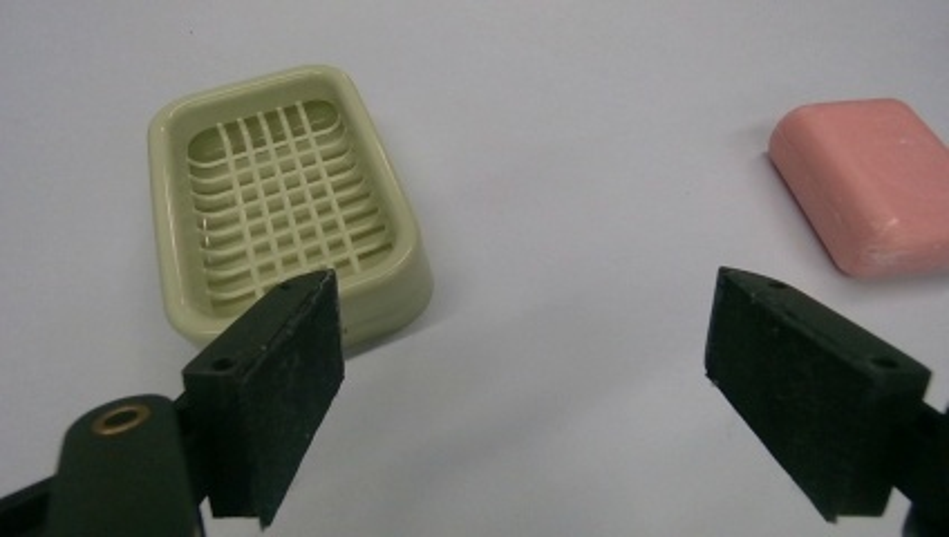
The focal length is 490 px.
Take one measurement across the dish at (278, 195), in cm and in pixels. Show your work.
Real size ≈ 8.5 cm
Edge pixels: (156, 251), (402, 189)
Size in the image = √((402 - 156)² + (251 - 189)²) = 254 px
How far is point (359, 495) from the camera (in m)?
0.15
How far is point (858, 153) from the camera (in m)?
0.19
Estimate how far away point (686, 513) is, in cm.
14.8
